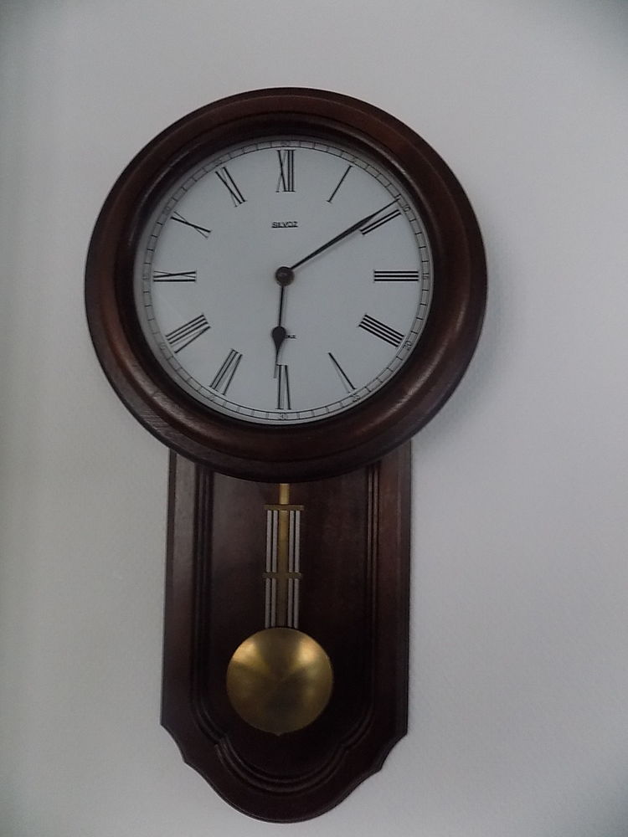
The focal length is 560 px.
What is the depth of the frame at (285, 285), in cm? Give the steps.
Endpoints: (85, 285), (488, 285)
Real size ~ 32.9 cm
Apparent size = 488 - 85 = 403 px
Depth = focal length * real size / apparent size = 560 * 32.9 / 403 = 45.7 cm
